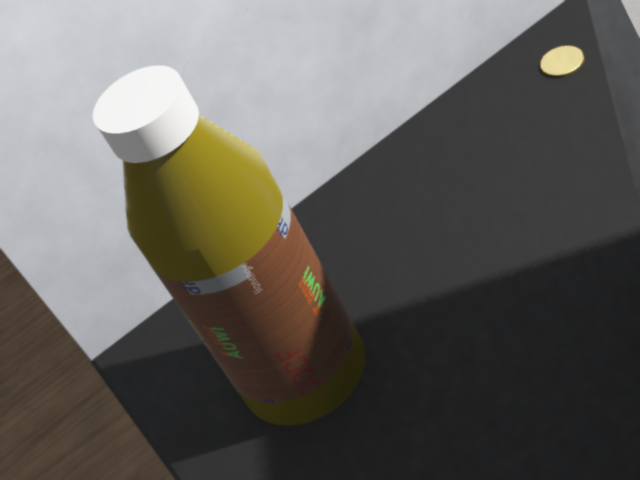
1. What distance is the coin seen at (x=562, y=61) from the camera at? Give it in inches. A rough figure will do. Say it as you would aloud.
Twenty-one inches
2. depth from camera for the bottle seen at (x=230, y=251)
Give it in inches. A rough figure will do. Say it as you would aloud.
Fifteen inches
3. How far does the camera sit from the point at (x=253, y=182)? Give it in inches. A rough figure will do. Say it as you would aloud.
Fifteen inches
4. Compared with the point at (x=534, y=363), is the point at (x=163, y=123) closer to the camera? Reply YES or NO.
YES
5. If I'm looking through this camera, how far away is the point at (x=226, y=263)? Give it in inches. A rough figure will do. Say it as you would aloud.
Sixteen inches
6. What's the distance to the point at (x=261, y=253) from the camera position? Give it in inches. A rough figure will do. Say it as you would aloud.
Sixteen inches
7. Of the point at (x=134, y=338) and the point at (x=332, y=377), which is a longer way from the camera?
The point at (x=134, y=338)
